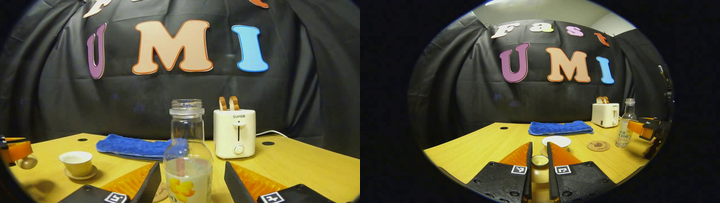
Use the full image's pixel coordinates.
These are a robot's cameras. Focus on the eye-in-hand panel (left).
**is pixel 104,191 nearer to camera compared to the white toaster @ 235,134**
yep

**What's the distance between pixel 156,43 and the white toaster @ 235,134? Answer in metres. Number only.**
0.590

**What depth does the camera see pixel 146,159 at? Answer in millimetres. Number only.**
401

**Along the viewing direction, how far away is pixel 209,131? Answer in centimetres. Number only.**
62.7

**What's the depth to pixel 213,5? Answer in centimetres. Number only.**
61.0

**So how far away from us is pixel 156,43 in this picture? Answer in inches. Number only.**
24.8

